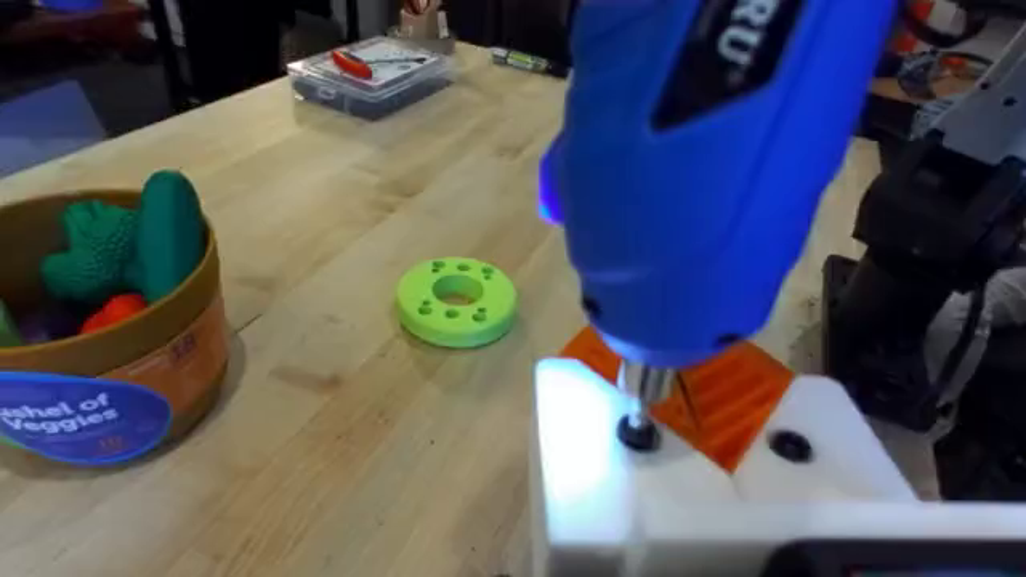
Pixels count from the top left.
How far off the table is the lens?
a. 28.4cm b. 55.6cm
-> a
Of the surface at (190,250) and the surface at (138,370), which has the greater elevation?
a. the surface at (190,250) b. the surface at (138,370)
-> a
